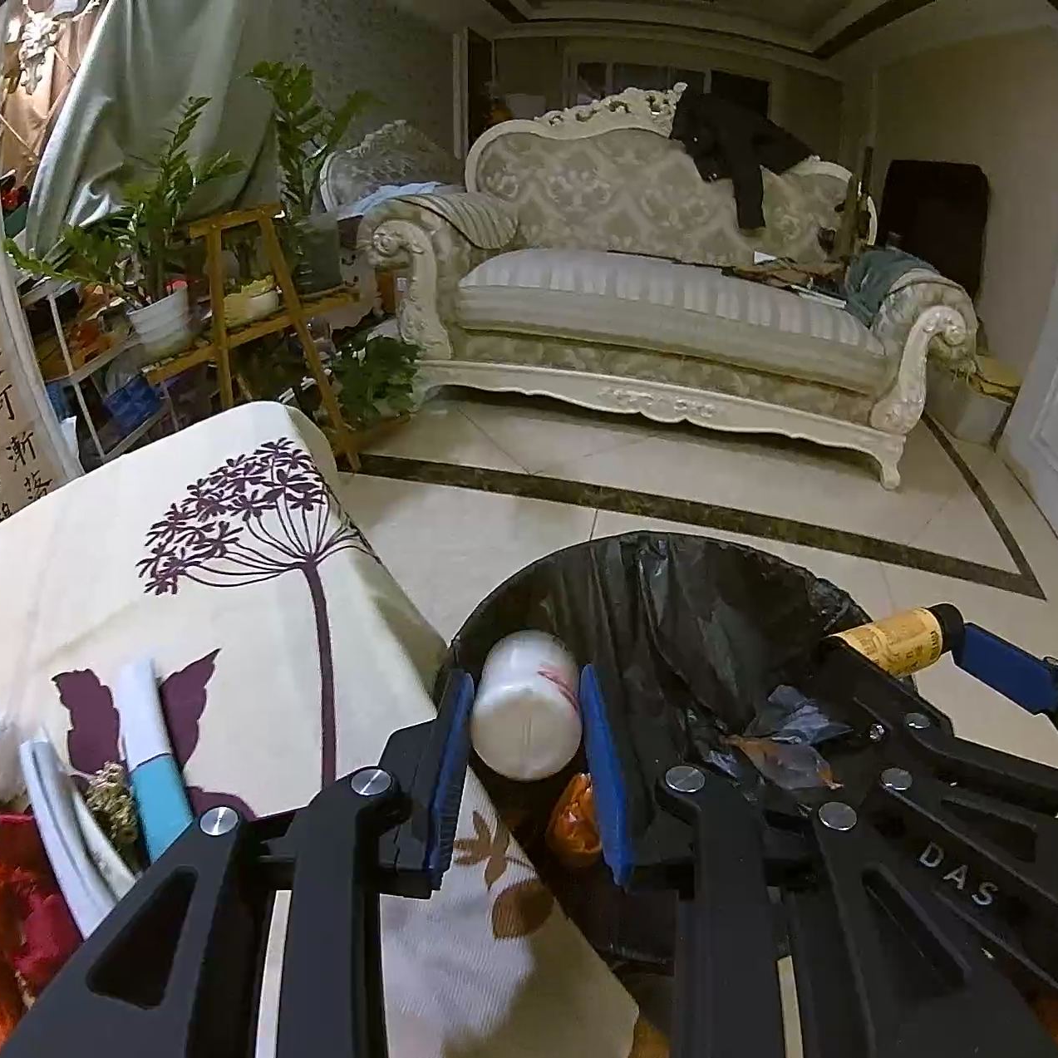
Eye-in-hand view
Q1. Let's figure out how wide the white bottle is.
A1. 0.9 inches.

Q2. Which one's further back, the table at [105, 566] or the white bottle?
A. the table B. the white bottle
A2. A

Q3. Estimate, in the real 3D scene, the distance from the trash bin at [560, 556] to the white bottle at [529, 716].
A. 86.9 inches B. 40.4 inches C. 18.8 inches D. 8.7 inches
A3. D

